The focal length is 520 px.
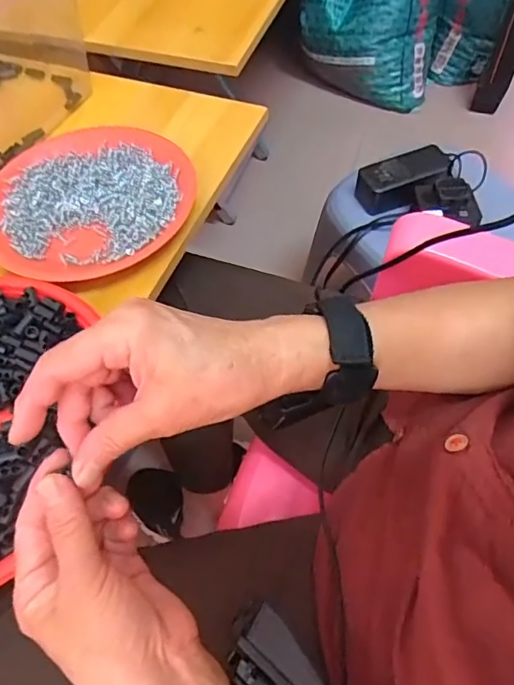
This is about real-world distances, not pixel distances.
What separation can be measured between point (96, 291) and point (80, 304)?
0.040 m

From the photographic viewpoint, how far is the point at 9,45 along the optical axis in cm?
65.7

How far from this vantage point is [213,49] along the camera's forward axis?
129.0 centimetres

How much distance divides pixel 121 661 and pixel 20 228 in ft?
1.212

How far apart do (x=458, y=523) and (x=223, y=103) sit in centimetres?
48.4

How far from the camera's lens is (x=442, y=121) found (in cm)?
132.4

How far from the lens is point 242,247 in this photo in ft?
3.865

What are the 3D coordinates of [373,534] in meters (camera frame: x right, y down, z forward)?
(0.079, 0.129, 0.361)

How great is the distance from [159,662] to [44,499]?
0.095m

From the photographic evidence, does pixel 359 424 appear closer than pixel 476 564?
No

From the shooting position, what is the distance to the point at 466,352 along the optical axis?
0.314m

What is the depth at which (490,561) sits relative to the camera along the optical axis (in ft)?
0.838

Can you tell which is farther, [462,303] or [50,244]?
[50,244]

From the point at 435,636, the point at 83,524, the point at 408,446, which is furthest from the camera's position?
the point at 408,446

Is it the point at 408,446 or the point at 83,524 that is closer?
the point at 83,524

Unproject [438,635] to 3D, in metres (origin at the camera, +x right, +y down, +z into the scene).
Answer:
(0.079, 0.127, 0.235)

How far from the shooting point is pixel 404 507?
33.7cm

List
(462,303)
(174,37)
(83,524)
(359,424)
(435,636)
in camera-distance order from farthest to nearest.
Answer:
(174,37) → (359,424) → (462,303) → (83,524) → (435,636)

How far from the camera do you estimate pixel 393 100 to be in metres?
1.323

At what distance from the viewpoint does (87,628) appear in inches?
9.65

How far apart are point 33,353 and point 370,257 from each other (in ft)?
1.594

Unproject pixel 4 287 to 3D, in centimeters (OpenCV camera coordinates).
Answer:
(-20.6, -4.6, 42.2)

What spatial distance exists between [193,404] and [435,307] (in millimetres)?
155
